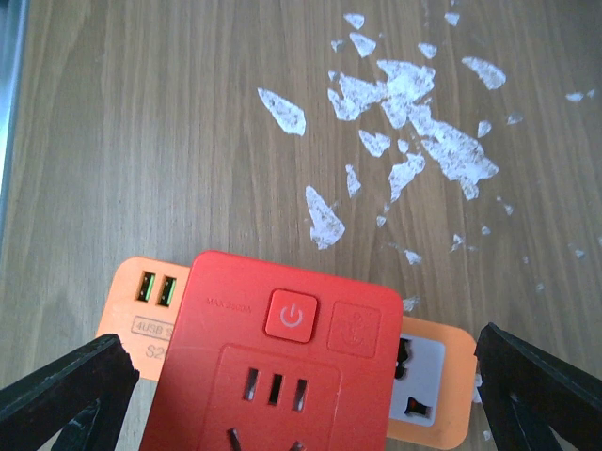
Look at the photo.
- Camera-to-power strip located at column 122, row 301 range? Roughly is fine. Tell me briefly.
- Close to 0.15 metres.
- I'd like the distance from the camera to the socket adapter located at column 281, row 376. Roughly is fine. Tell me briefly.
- Maybe 0.09 metres.
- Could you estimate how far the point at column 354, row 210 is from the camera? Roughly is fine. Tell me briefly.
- Roughly 0.20 metres from the viewpoint.
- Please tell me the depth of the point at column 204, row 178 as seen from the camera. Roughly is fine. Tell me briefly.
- Estimated at 0.20 metres.
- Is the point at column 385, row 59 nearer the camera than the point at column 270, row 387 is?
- no
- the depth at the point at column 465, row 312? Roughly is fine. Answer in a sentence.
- It's 0.19 metres away.
